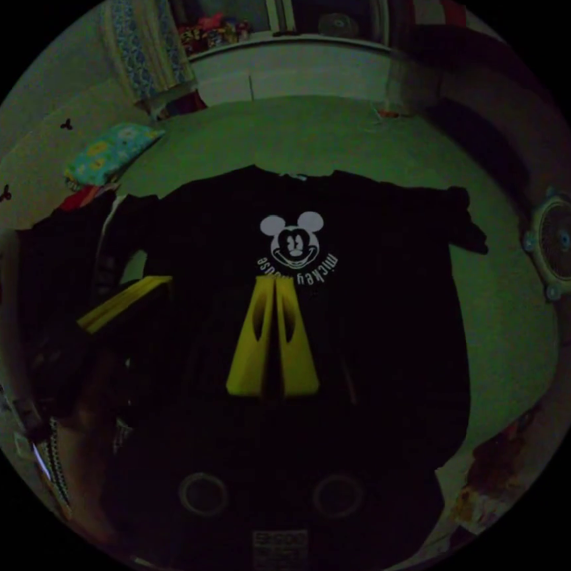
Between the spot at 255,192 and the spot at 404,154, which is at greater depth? the spot at 404,154
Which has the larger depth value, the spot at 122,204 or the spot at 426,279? the spot at 122,204
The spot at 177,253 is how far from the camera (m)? 0.357 m
